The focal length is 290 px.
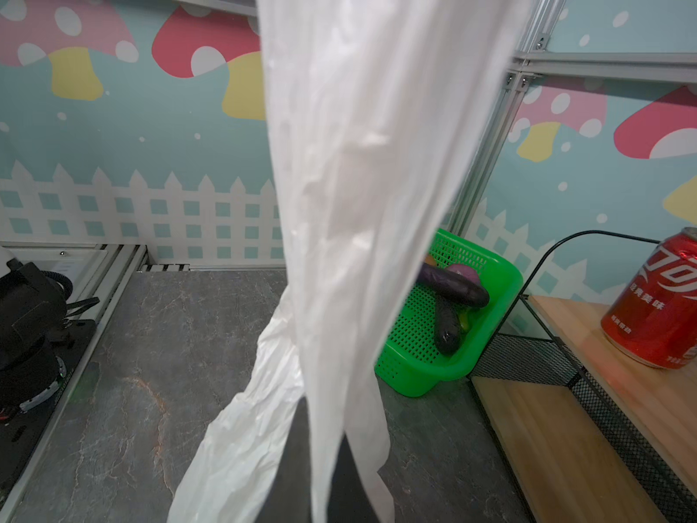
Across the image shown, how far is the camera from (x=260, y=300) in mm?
520

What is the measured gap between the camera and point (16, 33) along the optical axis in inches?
14.17

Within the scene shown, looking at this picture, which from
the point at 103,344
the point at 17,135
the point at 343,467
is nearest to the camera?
the point at 343,467

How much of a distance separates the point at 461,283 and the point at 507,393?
6.87 inches

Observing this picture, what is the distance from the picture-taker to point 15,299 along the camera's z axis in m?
0.244

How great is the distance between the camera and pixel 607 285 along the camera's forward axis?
502mm

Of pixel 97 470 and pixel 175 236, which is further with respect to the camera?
pixel 175 236

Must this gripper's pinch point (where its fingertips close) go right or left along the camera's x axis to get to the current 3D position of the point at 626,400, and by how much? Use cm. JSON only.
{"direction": "right", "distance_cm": 23.8}

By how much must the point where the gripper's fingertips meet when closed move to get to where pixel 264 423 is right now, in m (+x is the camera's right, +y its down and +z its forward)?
(-0.026, 0.019, 0.031)

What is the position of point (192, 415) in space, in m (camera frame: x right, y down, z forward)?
(-0.189, 0.173, 0.340)

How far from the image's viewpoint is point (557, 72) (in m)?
0.532

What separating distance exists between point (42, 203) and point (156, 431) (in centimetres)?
47.3

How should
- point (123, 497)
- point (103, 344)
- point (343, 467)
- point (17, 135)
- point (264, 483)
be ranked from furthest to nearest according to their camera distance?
point (17, 135) > point (103, 344) > point (123, 497) > point (264, 483) > point (343, 467)

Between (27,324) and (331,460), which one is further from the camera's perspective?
(27,324)

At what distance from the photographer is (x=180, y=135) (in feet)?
1.606

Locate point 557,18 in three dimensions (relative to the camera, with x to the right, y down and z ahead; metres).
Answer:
(0.375, -0.414, 0.557)

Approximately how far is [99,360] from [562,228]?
76.2 cm

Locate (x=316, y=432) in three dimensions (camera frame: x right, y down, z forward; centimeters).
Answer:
(-0.9, 4.1, 7.6)

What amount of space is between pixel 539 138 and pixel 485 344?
425 mm

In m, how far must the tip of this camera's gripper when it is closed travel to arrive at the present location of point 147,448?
0.327

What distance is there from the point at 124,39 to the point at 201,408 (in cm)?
51.6

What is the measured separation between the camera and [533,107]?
0.608m

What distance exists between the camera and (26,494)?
251mm

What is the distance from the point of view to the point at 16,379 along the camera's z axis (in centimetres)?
27.0

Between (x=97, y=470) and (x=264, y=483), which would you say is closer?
(x=264, y=483)

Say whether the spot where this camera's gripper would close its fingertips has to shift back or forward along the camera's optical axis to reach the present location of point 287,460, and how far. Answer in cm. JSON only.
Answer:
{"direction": "back", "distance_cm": 2.8}

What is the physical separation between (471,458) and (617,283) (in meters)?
0.338
